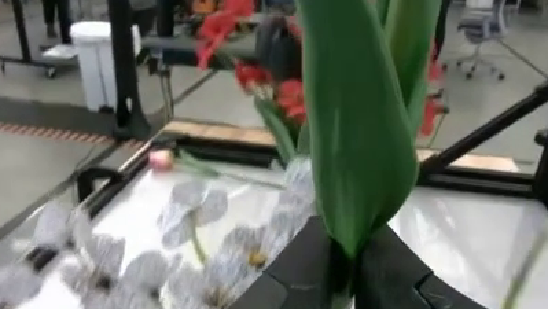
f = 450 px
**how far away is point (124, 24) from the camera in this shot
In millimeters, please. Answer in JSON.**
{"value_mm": 2987}

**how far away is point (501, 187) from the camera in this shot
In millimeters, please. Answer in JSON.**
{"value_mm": 815}

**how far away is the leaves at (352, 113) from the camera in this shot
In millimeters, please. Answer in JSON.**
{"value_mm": 85}

